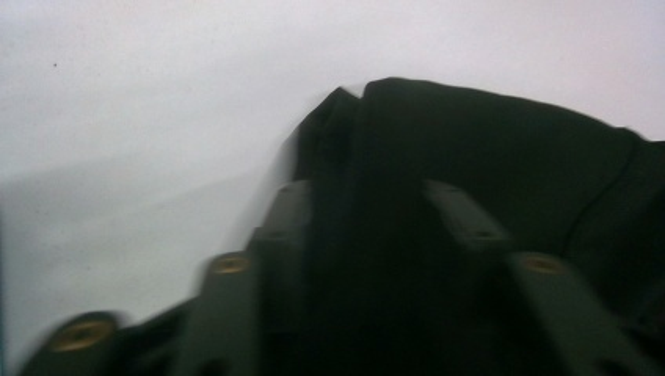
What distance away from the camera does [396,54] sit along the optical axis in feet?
0.567

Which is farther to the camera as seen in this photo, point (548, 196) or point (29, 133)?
point (548, 196)

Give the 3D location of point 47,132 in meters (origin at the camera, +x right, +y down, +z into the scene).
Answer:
(-0.105, -0.021, 0.124)

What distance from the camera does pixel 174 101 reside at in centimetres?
13.9

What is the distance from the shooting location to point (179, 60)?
0.147 meters

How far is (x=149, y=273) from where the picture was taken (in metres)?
0.112

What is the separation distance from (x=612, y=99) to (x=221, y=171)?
214 mm

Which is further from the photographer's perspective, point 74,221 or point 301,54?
point 301,54

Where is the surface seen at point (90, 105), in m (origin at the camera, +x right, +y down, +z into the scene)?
(-0.094, -0.032, 0.131)

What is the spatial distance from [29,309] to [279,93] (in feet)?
0.376

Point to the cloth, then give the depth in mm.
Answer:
(485, 141), 148 mm

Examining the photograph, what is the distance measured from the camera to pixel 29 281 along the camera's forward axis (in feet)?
0.344

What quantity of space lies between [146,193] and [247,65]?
0.071 m

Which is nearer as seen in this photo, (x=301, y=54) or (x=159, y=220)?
(x=159, y=220)

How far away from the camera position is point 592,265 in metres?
0.131

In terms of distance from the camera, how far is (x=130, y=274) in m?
0.111

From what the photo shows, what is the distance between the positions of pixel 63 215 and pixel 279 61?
10.4 cm

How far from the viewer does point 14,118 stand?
124 mm
